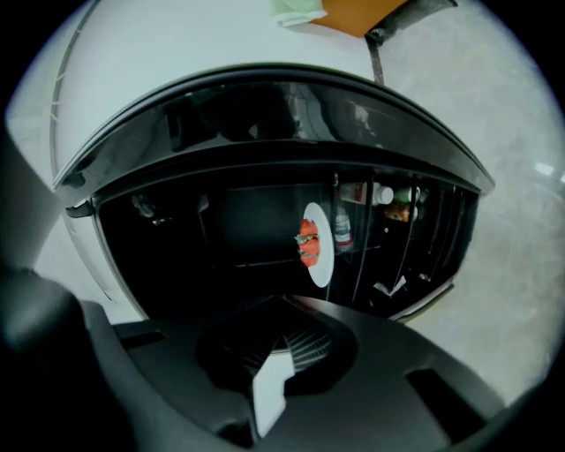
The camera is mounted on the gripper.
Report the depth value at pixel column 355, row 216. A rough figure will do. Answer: Measured from the camera, pixel column 355, row 216 is 44 cm away.
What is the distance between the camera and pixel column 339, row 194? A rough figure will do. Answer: Pixel column 339, row 194 lies at roughly 42 cm from the camera.
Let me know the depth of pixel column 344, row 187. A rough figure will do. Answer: Judging by eye, pixel column 344, row 187 is 38 cm from the camera.
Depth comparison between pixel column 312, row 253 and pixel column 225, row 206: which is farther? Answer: From the camera's viewpoint, the farther of pixel column 312, row 253 and pixel column 225, row 206 is pixel column 225, row 206.
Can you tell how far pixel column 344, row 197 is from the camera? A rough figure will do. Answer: In camera coordinates, pixel column 344, row 197 has a depth of 39 cm.
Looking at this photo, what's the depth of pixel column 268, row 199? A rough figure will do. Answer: Measured from the camera, pixel column 268, row 199 is 40 cm away.
